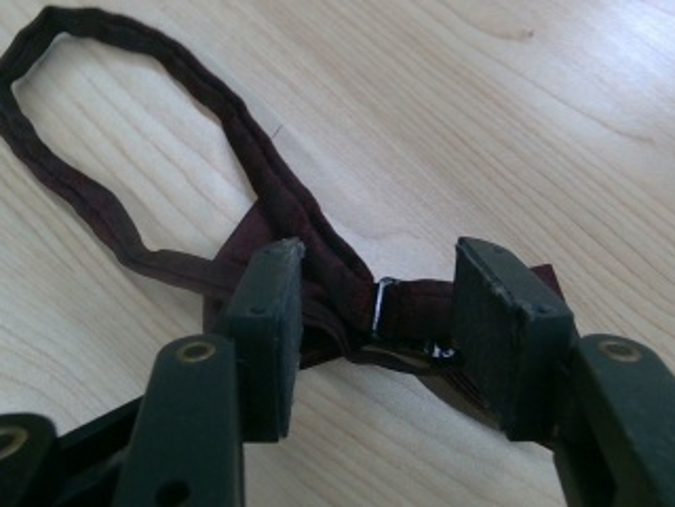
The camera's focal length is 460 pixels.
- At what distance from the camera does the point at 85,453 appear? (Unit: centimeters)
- ~6.2 centimeters
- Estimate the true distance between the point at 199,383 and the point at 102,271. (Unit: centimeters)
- ~10.5 centimeters
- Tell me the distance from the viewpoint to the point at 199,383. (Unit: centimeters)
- ~6.2 centimeters
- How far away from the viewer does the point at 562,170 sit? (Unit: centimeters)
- ~17.4 centimeters
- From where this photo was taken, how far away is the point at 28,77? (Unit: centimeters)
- ~16.0 centimeters
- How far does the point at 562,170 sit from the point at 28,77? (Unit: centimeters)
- ~19.6 centimeters
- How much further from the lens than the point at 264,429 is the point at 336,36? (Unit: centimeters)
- ~9.9 centimeters
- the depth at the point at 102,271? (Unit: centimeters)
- ~14.9 centimeters
